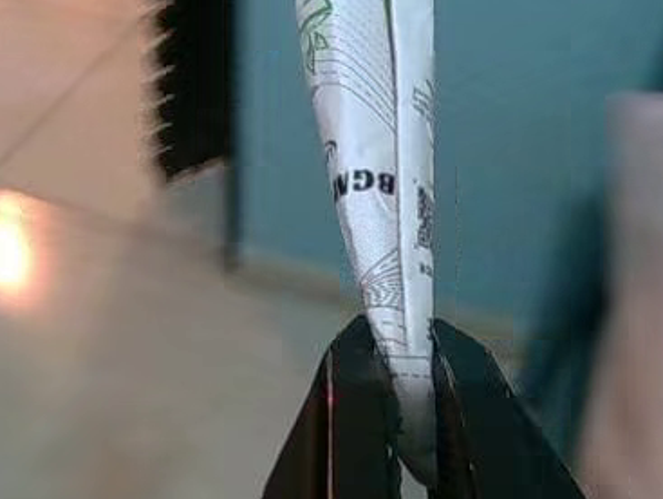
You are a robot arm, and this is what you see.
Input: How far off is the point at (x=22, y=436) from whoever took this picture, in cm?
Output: Around 95.5 centimetres.
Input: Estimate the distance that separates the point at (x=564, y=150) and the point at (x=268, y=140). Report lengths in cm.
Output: approx 35.7 centimetres
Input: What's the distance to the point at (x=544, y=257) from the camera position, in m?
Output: The depth is 0.905 metres.
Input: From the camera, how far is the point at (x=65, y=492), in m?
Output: Its depth is about 0.905 metres.
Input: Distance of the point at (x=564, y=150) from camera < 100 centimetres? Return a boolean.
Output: true
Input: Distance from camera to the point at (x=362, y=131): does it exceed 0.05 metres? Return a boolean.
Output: true
